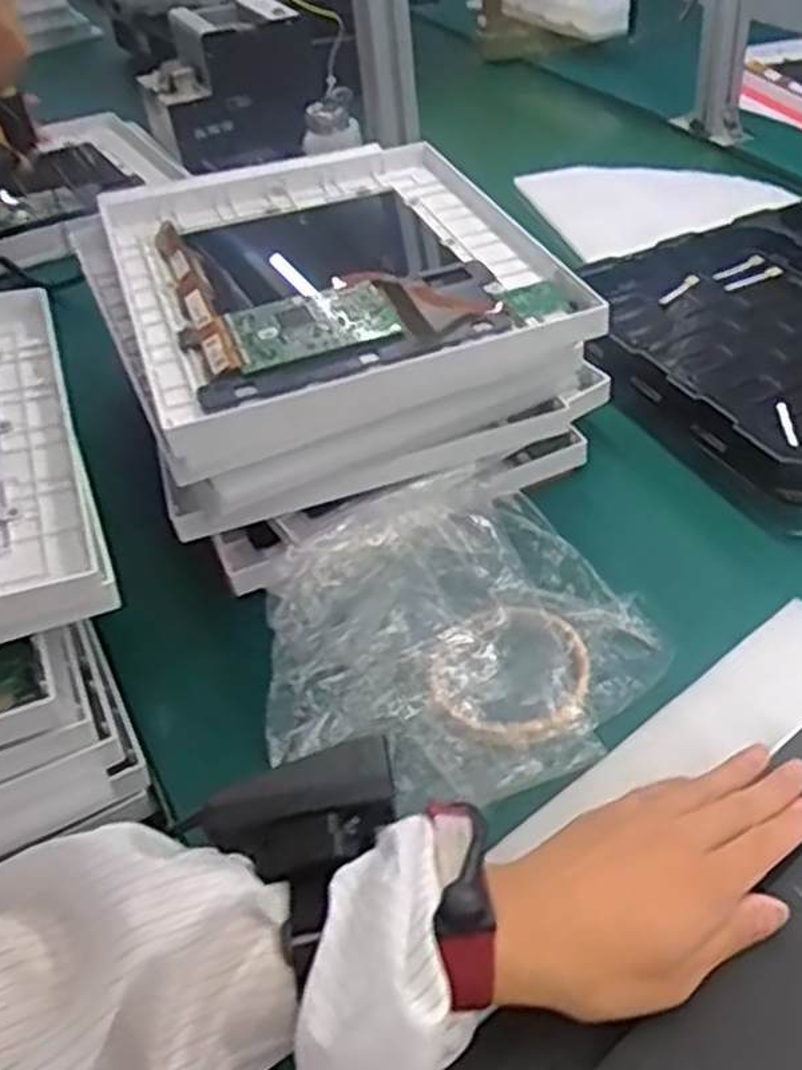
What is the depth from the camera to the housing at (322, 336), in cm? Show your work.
Opposite edges: (159, 443), (603, 300)
Actual size across the line of sight ≈ 31.9 cm
Size in the image = √((603 − 159)² + (443 − 300)²) = 466 px
Focal length ≈ 930 px
Depth = focal length × actual size / size in the image = 930 × 31.9 / 466 = 63.7 cm
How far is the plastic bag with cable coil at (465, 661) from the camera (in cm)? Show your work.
Opposite edges: (270, 651), (668, 651)
Actual size across the line of sight ≈ 22.4 cm
Size in the image = 668 − 270 = 398 px
Depth = focal length × actual size / size in the image = 930 × 22.4 / 398 = 52.3 cm
